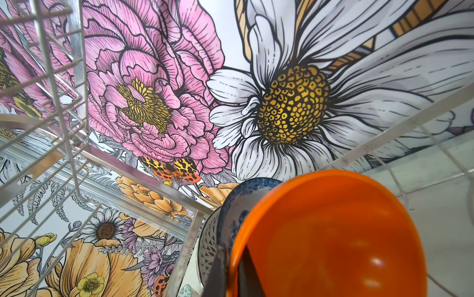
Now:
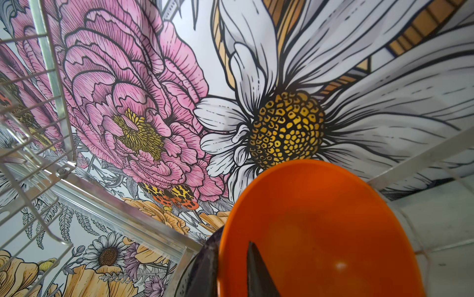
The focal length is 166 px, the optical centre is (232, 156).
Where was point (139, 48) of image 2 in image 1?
[155, 14]
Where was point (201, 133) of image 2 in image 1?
[211, 105]
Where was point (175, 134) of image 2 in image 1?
[185, 106]
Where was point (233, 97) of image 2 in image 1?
[248, 69]
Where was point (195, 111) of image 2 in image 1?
[207, 83]
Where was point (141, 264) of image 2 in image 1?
[139, 237]
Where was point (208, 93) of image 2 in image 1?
[223, 64]
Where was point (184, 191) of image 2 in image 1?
[187, 165]
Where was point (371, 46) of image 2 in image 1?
[377, 27]
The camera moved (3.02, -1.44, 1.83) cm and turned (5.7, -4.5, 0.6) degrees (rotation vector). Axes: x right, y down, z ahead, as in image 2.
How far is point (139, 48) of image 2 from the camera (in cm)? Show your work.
In image 1: (155, 14)
Lens distortion: small, but non-square pixels can throw off triangulation
Depth ≈ 17.3 cm
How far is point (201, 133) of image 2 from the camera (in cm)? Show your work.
In image 1: (211, 105)
Lens distortion: small
Without the rotation = (211, 105) rotated by (-5.7, 4.5, -0.6) degrees = (224, 123)
Shift in x = 224 - 201 = 23 px
Pixels from centre = 224 - 232 = -8 px
Depth = (focal length × move right - pixels from centre × move ahead) / shift = (166 × 3.02 - (-8) × 1.83) / 23 = (501.32 - (-14.64)) / 23 = 515.96 / 23 = 22.4 cm
